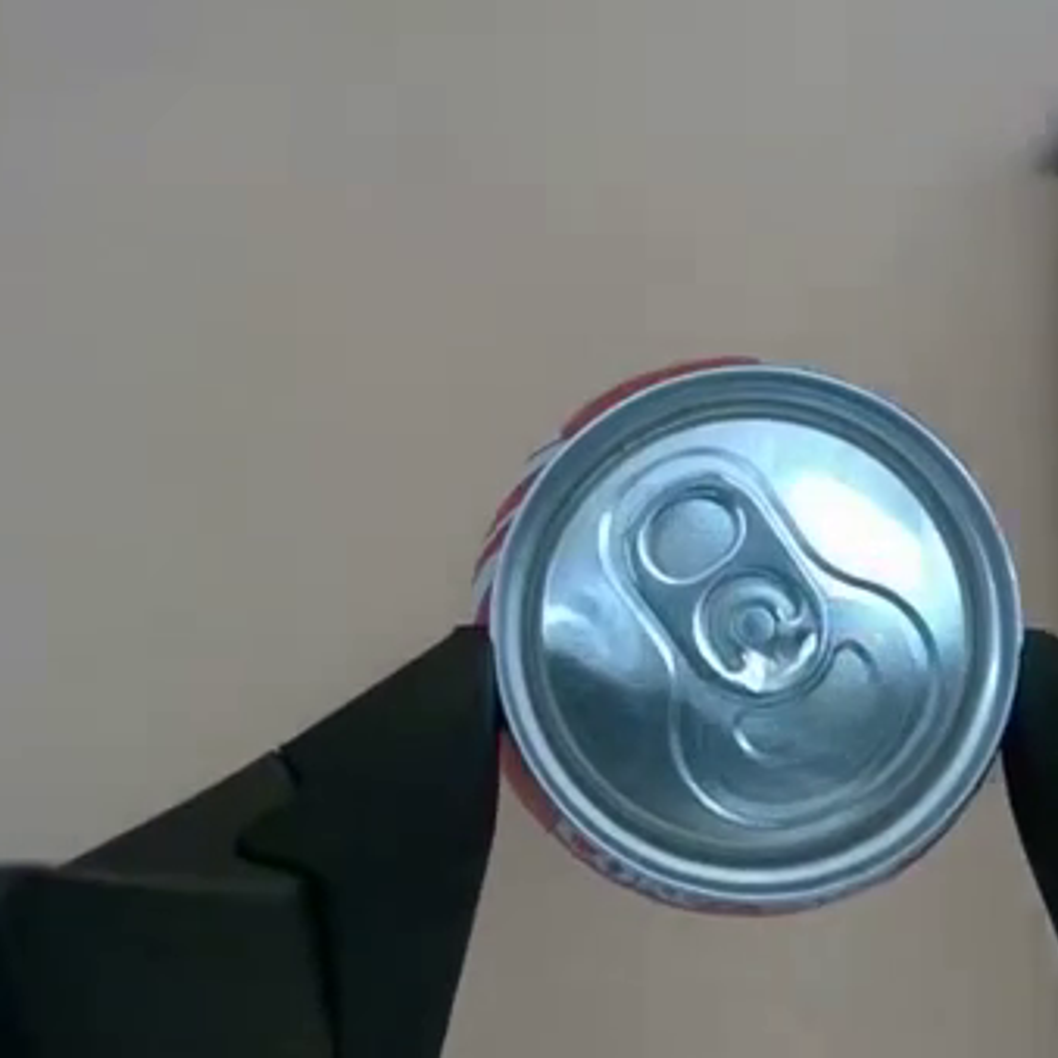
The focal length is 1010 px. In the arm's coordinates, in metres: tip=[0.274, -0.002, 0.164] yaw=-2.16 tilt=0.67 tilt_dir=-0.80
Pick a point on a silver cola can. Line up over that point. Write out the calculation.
Silver cola can: pixel (747, 594)
Spot straight below the gripper: (755, 672)
Gap right in the image ≈ -0.004 m
Gap up in the image ≈ 0.006 m
Image right, in the arm's axes = (cos(yaw), sin(yaw)) = (cos(-2.16), sin(-2.16)) = (-0.556, -0.831)
Image up, in the arm's axes = (-sin(yaw), cos(yaw)) = (0.831, -0.556)
Move = gap right × image right + gap up × image up = -0.004 × (-0.556, -0.831) + 0.006 × (0.831, -0.556) = (0.007, 0.000) m
Target = tip + move = (0.274, -0.002) + (0.007, 0.000) = (0.281, -0.002) m
Length of the move = √(0.007² + 0.000²) = 0.007 m
Lined up to begin with (within 0.02 m)? 0.007 < 0.02, so yes
